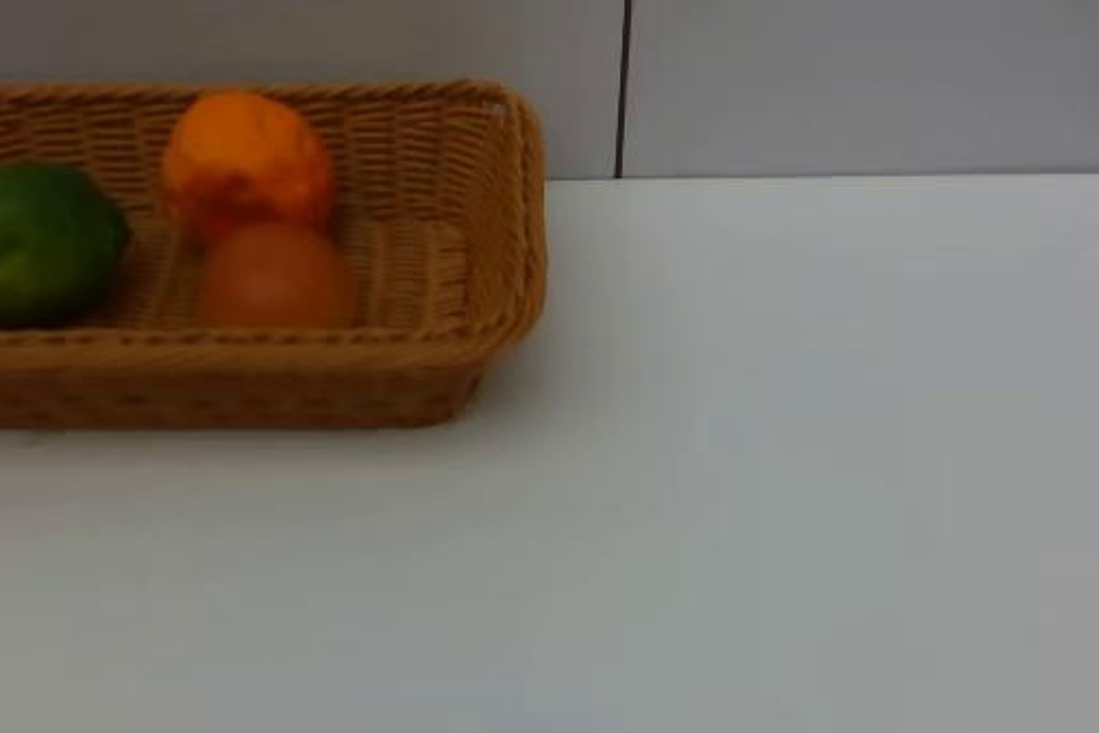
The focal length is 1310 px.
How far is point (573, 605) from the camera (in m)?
0.485
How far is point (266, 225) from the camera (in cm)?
55.7
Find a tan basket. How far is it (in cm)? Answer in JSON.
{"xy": [442, 218], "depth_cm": 63.9}
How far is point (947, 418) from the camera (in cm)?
55.1
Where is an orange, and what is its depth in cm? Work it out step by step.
Pixel: (249, 162)
Edge pixels: (164, 175), (328, 153)
Size in the image = √((328 - 164)² + (175 - 153)²) = 165 px
True size ≈ 7.2 cm
Depth = focal length × true size / size in the image = 1310 × 7.2 / 165 = 57.2 cm
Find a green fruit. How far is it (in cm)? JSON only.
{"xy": [20, 249], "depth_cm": 53.5}
